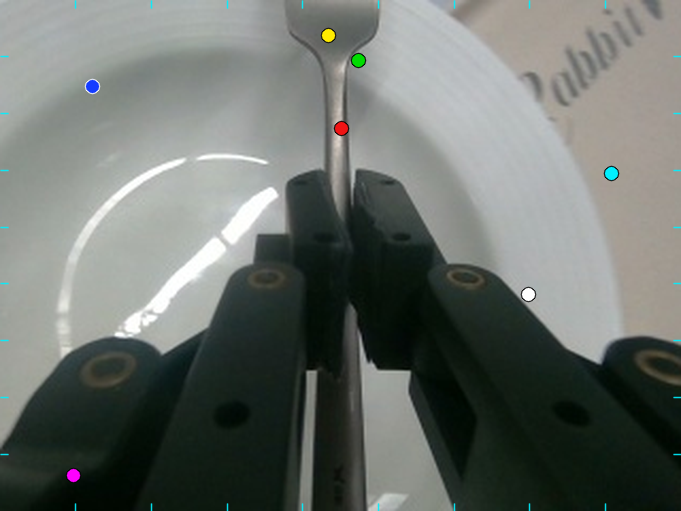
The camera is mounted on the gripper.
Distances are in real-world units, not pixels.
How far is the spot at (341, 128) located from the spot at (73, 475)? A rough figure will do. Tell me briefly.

Approximately 91 millimeters.

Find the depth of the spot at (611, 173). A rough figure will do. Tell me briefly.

187 millimeters.

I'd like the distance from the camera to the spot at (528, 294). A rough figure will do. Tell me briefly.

Approximately 141 millimeters.

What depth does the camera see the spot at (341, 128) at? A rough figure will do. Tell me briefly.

Estimated at 113 millimeters.

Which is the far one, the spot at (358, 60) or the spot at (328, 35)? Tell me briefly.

The more distant is the spot at (358, 60).

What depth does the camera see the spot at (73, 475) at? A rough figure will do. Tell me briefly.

The camera is 46 millimeters from the spot at (73, 475).

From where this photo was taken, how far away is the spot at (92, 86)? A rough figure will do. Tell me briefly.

The camera is 124 millimeters from the spot at (92, 86).

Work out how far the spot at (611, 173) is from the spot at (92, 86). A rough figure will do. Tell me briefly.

Approximately 187 millimeters.

